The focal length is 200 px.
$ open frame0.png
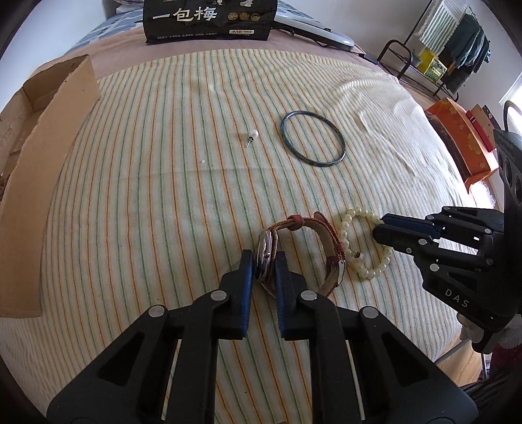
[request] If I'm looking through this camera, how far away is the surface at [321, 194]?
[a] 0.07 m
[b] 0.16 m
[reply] b
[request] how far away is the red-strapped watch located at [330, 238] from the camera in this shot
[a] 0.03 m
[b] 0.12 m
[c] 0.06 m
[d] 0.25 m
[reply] b
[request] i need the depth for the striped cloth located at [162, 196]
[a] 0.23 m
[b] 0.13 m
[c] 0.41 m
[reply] b
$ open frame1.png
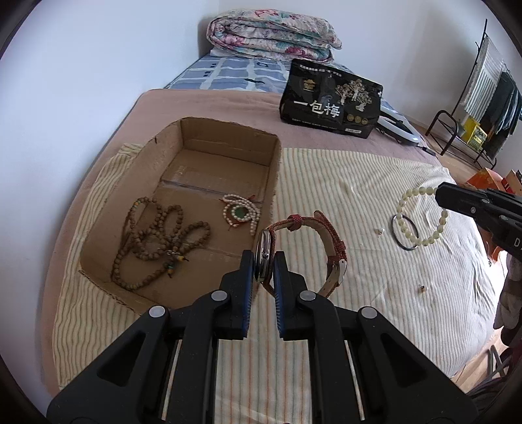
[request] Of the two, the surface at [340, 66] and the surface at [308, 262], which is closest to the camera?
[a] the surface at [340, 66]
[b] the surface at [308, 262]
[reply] b
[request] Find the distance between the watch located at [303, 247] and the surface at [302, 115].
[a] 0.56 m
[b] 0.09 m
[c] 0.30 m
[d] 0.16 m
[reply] c
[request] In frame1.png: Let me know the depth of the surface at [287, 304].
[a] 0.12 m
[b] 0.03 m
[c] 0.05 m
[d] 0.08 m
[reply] d
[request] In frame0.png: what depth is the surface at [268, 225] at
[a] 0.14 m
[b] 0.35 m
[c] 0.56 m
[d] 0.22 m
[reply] a
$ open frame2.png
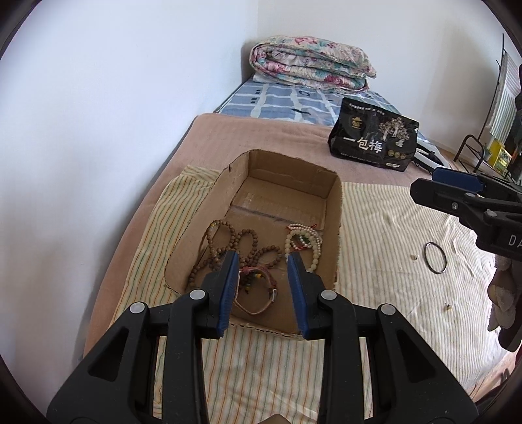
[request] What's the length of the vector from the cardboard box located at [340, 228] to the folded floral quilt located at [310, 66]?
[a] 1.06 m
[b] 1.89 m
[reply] a
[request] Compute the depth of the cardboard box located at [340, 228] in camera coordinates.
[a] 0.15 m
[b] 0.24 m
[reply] b
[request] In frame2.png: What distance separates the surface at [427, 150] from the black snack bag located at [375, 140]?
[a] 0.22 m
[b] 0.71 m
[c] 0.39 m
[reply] c
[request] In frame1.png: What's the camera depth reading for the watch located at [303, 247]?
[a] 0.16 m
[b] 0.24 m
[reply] b
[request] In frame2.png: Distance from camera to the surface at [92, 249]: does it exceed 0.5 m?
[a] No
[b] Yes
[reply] a
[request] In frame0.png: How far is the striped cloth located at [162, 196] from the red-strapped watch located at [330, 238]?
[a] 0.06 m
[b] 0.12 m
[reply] b
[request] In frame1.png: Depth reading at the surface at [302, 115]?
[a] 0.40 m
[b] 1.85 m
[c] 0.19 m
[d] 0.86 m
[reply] a
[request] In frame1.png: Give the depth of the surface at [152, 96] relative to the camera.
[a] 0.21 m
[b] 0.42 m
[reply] b
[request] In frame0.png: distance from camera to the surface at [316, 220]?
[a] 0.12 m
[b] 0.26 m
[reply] a
